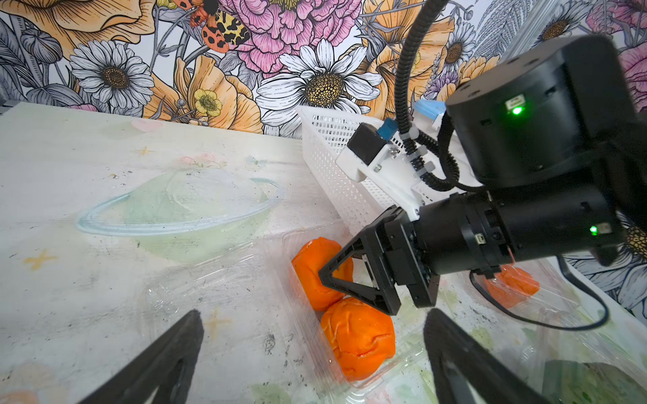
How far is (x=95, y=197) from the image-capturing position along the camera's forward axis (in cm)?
28.7

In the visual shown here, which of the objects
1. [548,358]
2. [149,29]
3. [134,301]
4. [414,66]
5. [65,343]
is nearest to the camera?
[65,343]

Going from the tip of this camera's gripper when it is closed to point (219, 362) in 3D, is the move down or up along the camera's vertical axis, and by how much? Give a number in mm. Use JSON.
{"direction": "down", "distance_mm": 88}

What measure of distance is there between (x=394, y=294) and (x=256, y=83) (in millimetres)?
510

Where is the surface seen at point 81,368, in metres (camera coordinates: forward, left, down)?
(0.173, 0.180, 0.124)

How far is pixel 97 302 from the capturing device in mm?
207

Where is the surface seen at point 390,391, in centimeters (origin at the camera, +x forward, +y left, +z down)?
(22.4, -7.3, 18.2)

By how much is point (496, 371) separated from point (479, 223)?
119 millimetres

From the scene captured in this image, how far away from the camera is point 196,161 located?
400mm

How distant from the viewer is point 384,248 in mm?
182

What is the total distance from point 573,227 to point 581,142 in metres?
0.049

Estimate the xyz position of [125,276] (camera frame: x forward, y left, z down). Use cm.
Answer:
(23.0, 19.4, 7.7)

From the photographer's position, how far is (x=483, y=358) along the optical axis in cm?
6.8

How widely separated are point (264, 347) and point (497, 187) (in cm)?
23.2

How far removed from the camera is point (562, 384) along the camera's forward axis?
0.240m

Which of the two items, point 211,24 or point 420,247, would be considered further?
point 211,24

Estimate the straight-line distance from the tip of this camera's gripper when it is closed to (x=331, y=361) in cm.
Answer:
17.0

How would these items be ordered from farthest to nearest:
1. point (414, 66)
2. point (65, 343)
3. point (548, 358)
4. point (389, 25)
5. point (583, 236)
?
point (414, 66)
point (389, 25)
point (548, 358)
point (65, 343)
point (583, 236)

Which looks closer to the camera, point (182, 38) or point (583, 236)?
point (583, 236)

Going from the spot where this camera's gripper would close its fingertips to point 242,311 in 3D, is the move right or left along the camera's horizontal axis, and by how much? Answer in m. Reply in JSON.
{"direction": "left", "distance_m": 0.078}

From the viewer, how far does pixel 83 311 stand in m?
0.199

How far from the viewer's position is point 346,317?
0.213 metres

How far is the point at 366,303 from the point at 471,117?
0.157m

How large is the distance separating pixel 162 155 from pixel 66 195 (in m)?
0.135

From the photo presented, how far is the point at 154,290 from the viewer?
0.229 metres

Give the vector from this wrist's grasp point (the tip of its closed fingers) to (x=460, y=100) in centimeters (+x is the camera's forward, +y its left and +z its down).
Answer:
(4.0, -8.6, -10.4)

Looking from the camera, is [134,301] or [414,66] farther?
[414,66]
